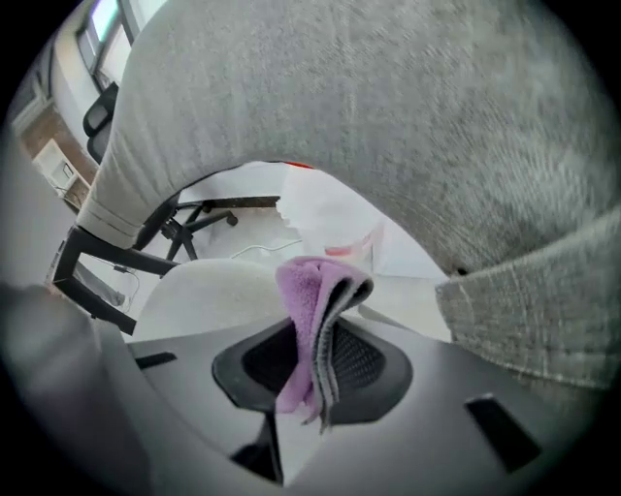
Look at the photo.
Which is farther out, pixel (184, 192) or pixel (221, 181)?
pixel (184, 192)
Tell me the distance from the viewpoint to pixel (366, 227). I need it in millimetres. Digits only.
378
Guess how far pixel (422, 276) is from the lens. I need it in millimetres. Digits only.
530
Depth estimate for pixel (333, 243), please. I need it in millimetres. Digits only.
399
